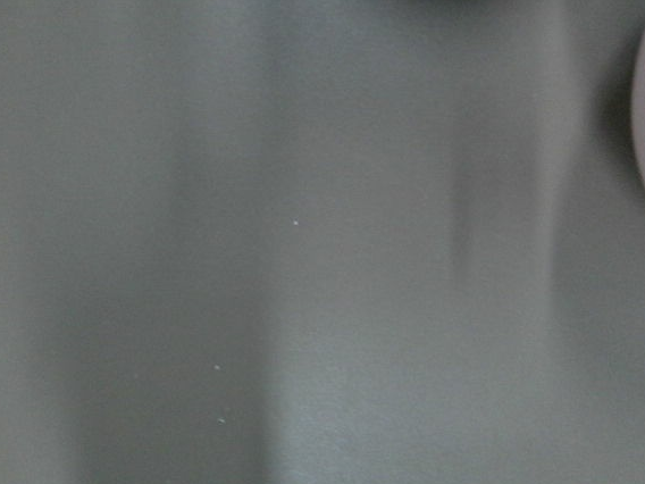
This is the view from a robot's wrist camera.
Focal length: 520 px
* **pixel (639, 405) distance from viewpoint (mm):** 249
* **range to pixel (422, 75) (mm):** 232
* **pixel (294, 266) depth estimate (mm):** 241
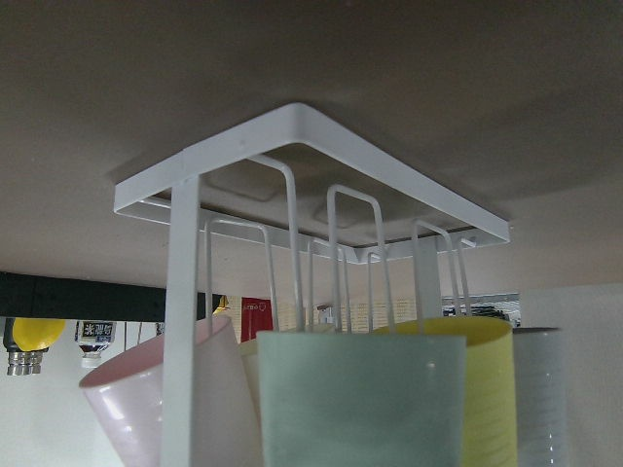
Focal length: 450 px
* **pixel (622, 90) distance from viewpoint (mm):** 154
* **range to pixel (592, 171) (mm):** 227
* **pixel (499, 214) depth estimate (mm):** 303
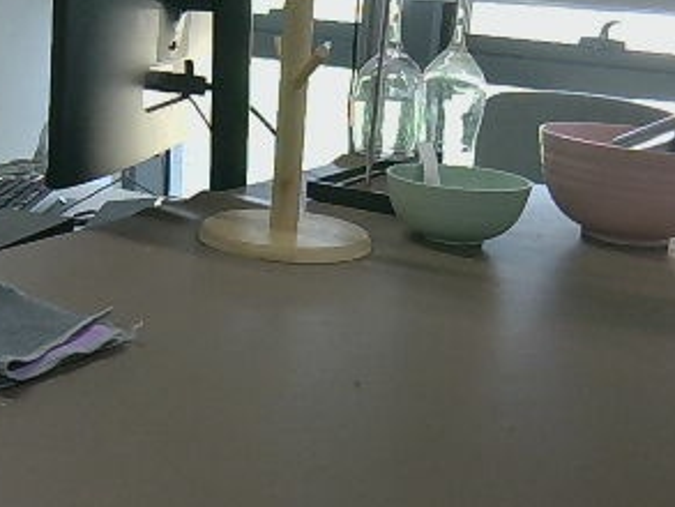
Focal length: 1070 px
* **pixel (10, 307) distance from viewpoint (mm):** 659
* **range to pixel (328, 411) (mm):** 570
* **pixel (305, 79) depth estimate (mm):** 898
